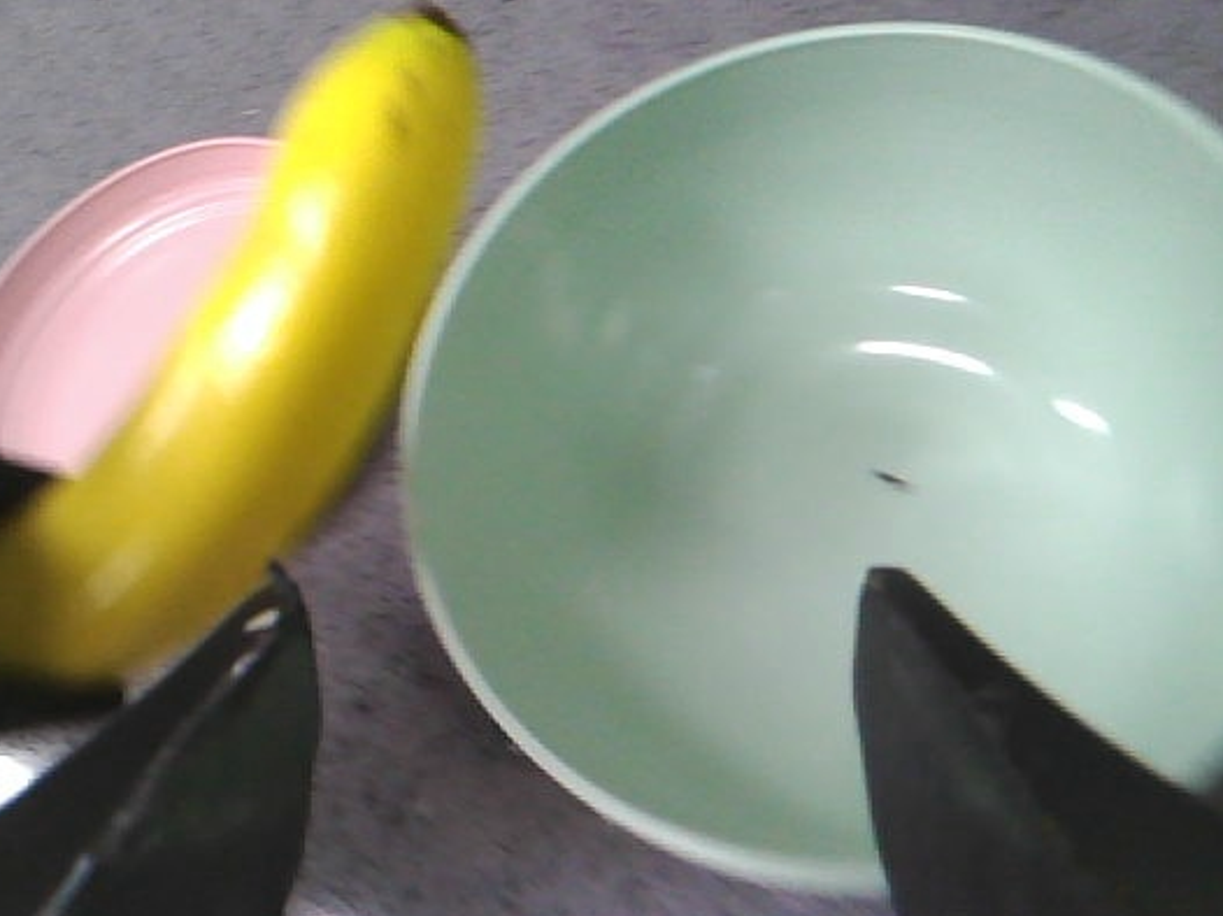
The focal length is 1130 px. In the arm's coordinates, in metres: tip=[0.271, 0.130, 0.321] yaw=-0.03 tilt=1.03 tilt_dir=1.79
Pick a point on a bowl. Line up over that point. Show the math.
Bowl: at (933, 301)
Where the gripper would land: (817, 852)
Gap right in the image ≈ 0.042 m
Gap up in the image ≈ 0.152 m
Image right, in the arm's axes = (cos(yaw), sin(yaw)) = (cos(-0.03), sin(-0.03)) = (1.000, -0.030)
Image up, in the arm's axes = (-sin(yaw), cos(yaw)) = (0.030, 1.000)
Move = gap right · image right + gap up · image up = 0.042 · (1.000, -0.030) + 0.152 · (0.030, 1.000) = (0.047, 0.151) m
Goal = tip + move = (0.271, 0.130) + (0.047, 0.151) = (0.318, 0.281) m
Distance to move = √(0.047² + 0.151²) = 0.158 m
Lined up to begin with (within 0.02 m)? 0.158 ≥ 0.02, so no
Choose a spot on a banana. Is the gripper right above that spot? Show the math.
Banana: at (75, 591)
Where the gripper would land: (817, 852)
Gap right in the image ≈ -0.118 m
Gap up in the image ≈ 0.047 m
Image right, in the arm's axes = (cos(yaw), sin(yaw)) = (cos(-0.03), sin(-0.03)) = (1.000, -0.030)
Image up, in the arm's axes = (-sin(yaw), cos(yaw)) = (0.030, 1.000)
Move = gap right · image right + gap up · image up = -0.118 · (1.000, -0.030) + 0.047 · (0.030, 1.000) = (-0.117, 0.051) m
Goal = tip + move = (0.271, 0.130) + (-0.117, 0.051) = (0.154, 0.181) m
Distance to move = √((-0.117)² + 0.051²) = 0.128 m
Lined up (within 0.02 m)? 0.128 ≥ 0.02, so no
